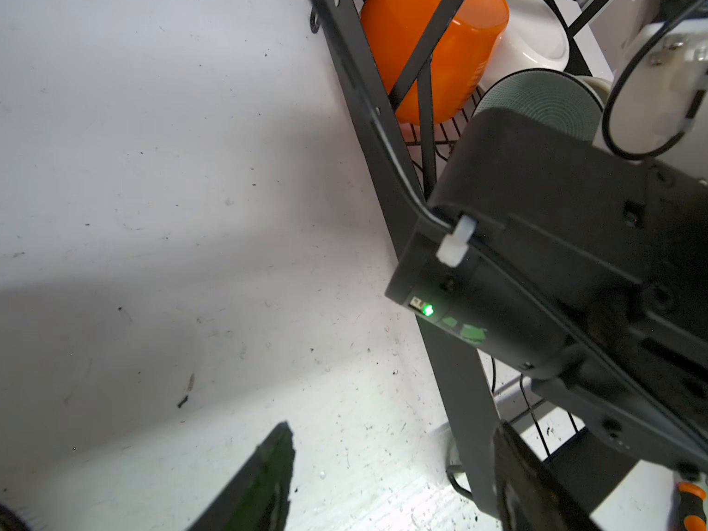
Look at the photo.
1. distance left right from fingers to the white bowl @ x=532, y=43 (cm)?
13.8 centimetres to the right, roughly.
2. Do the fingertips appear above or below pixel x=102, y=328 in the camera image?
The fingertips appear below pixel x=102, y=328 in the camera image.
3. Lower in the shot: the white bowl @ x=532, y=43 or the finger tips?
The finger tips are lower in the shot.
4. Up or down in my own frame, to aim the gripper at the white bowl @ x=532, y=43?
It's up in the gripper's frame.
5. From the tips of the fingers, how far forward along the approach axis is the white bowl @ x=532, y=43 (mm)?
That'd be 283 millimetres.
